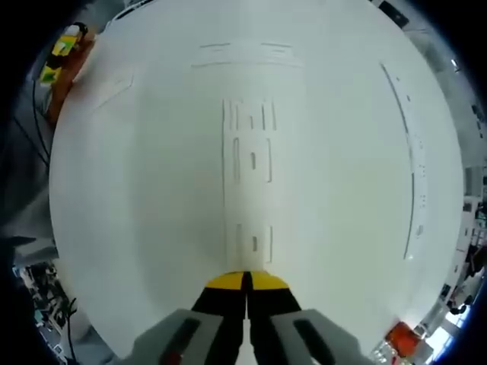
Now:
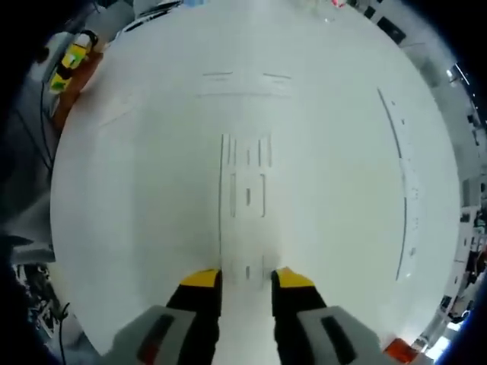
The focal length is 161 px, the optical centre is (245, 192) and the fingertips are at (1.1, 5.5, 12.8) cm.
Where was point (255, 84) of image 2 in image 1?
[254, 52]
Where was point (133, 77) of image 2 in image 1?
[128, 58]
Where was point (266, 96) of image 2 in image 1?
[267, 63]
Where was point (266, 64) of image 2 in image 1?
[265, 31]
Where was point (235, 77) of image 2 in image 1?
[233, 47]
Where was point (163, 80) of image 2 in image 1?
[159, 56]
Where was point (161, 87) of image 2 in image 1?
[157, 62]
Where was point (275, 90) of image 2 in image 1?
[275, 58]
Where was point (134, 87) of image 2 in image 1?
[129, 67]
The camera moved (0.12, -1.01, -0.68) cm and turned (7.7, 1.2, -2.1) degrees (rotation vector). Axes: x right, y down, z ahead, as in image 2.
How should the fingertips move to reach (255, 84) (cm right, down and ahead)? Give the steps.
In image 1: (254, 52)
Lens distortion: too large to triangulate
Estimated depth ≈ 13.5 cm
Right of the camera ≈ 1.0 cm
Down from the camera ≈ -10.8 cm
Offset = (right, down, depth) − fingertips = (1.0, -10.8, 13.5) − (1.1, 5.5, 12.8) = (-0.1, -16.3, 0.7) cm
If I closed now, would that point be between the fingertips? no
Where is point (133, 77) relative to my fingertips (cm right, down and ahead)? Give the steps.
In image 1: (128, 58)
Lens distortion: too large to triangulate
Estimated depth ≈ 13.7 cm
Right of the camera ≈ -15.4 cm
Down from the camera ≈ -15.8 cm
Offset = (right, down, depth) − fingertips = (-15.4, -15.8, 13.7) − (1.1, 5.5, 12.8) = (-16.5, -21.3, 0.9) cm
If I closed now, would that point be between the fingertips? no
